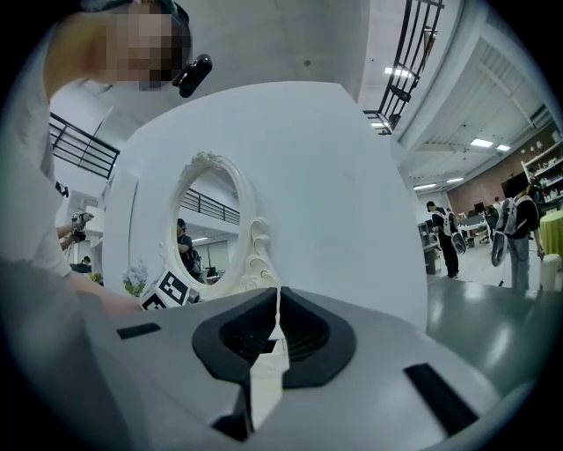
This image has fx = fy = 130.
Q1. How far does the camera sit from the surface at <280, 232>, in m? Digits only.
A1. 0.487

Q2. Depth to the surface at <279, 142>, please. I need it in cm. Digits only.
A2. 56.4

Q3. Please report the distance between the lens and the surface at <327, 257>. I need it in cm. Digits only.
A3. 44.3

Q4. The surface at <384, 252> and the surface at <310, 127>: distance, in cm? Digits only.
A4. 63.1

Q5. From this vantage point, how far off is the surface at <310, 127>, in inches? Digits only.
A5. 21.9

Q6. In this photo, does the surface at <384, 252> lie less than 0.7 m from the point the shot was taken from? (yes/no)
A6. yes

